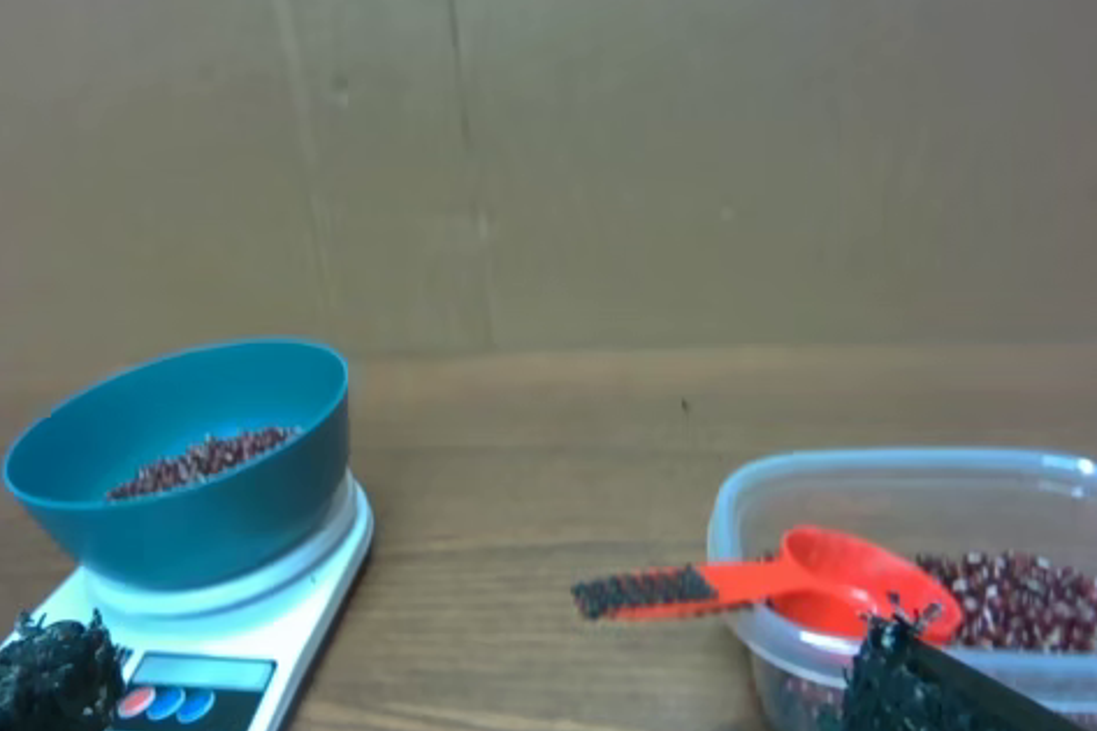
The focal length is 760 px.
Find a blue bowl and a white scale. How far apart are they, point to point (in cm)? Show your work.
Blue bowl: pixel (175, 539), depth: about 31.7 cm
White scale: pixel (226, 641), depth: about 33.8 cm
Offset across the image: about 5.2 cm
Depth offset = 33.8 - 31.7 = 2.1 cm
Distance = sqrt(offset across the image^2 + depth offset^2) = sqrt(5.2^2 + 2.1^2) = 5.6 cm
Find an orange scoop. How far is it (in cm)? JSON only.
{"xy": [833, 583], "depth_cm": 28.2}
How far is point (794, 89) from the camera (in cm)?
52.3
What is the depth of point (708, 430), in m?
0.491
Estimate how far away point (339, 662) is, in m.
0.349
